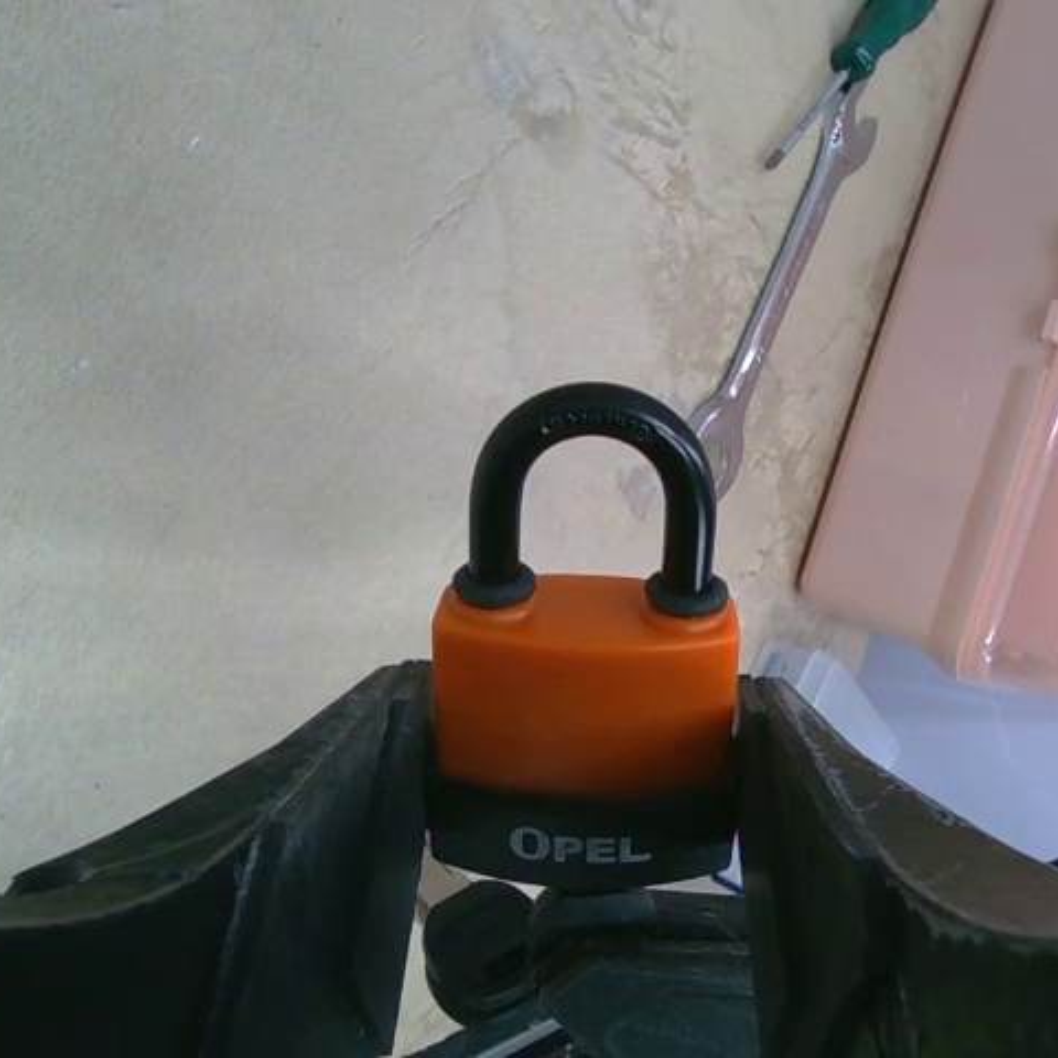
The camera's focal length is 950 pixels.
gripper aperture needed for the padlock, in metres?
0.040 m.
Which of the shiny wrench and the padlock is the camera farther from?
The shiny wrench.
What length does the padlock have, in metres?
0.068 m.
